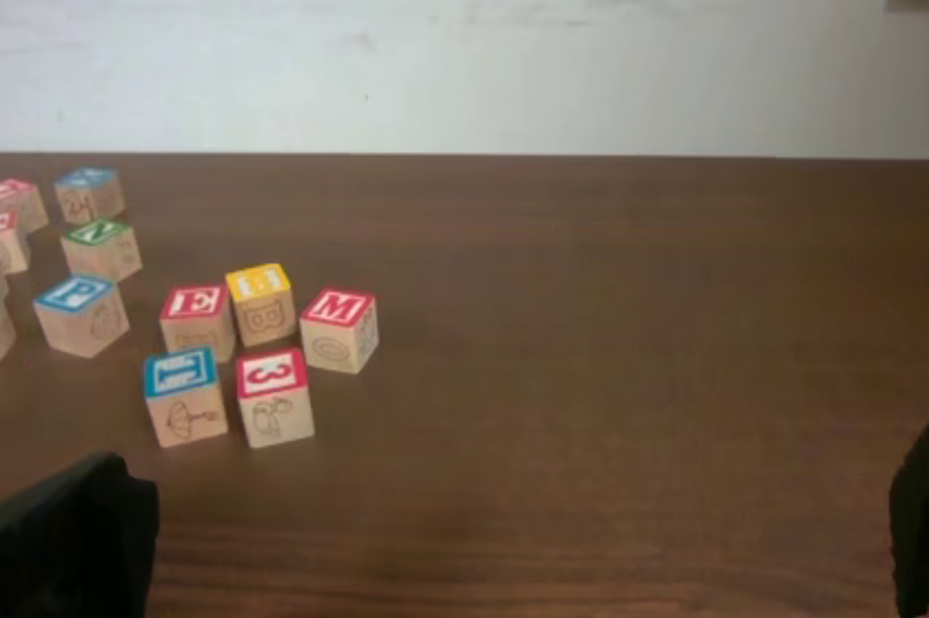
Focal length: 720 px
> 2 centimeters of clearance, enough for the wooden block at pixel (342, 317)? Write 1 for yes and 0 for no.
0
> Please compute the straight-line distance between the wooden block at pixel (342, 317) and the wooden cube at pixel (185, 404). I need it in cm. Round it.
8 centimeters
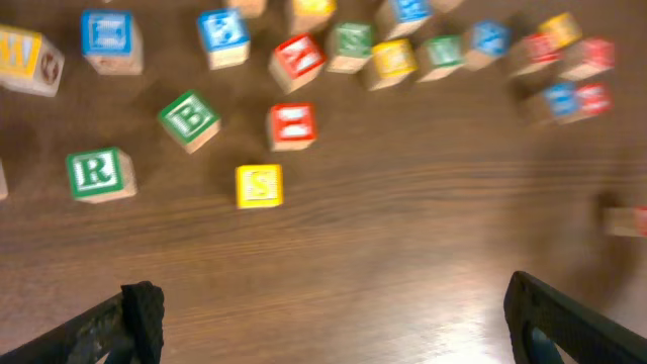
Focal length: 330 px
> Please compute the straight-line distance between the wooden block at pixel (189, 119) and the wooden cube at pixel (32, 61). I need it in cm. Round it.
10 centimeters
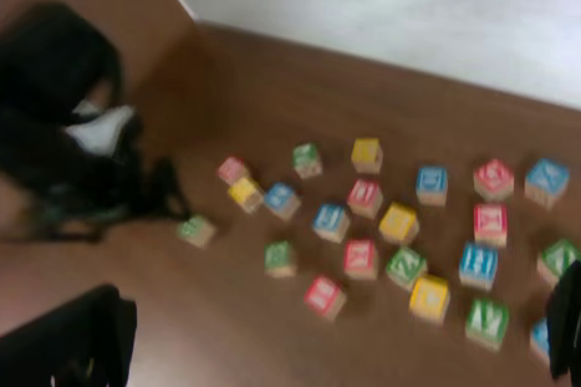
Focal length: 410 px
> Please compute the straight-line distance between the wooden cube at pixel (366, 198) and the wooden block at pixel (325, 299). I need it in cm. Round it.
13 centimeters
